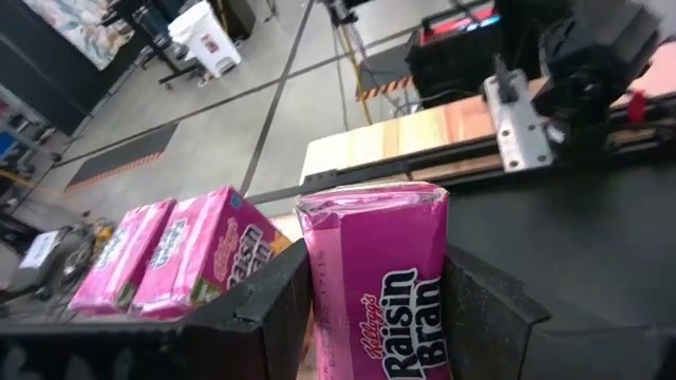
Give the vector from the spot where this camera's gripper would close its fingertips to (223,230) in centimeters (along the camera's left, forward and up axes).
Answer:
(7.3, 7.2, -0.1)

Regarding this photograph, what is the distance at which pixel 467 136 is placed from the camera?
48.2 centimetres

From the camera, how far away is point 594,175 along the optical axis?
0.374 m

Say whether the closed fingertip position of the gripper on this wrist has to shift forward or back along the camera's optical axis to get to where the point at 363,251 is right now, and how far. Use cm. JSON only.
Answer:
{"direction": "back", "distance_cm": 2.4}

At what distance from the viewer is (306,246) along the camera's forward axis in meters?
0.095

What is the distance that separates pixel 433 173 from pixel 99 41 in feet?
16.869

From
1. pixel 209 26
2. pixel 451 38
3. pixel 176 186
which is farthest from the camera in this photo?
pixel 209 26

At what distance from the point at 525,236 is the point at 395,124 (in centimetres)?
28.2

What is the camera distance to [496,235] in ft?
1.257

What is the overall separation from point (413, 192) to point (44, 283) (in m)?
3.177

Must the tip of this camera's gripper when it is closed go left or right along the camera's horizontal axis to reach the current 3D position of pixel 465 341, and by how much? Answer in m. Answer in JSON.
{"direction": "right", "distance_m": 0.020}

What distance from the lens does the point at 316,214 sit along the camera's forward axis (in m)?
0.085

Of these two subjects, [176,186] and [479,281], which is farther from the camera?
[176,186]

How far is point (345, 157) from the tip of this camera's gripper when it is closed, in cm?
47.1

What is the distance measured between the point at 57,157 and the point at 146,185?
2.333 m

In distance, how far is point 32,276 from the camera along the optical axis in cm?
240.8

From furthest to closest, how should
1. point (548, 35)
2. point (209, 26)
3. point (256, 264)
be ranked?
point (209, 26), point (548, 35), point (256, 264)

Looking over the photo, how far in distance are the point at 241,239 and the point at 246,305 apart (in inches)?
5.34

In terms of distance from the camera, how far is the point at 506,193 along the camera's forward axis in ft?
1.339

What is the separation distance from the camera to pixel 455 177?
17.34 inches

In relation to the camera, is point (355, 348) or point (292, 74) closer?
point (355, 348)

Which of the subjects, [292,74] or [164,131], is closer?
[292,74]

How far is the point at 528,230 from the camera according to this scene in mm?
371

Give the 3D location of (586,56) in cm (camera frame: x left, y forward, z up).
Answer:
(-21.7, 29.8, 12.1)

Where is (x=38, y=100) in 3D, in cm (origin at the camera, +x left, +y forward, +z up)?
(339.7, 380.2, 103.8)

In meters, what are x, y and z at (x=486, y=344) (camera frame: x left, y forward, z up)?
(-0.031, 0.072, -0.032)

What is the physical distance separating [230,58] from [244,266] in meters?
3.588
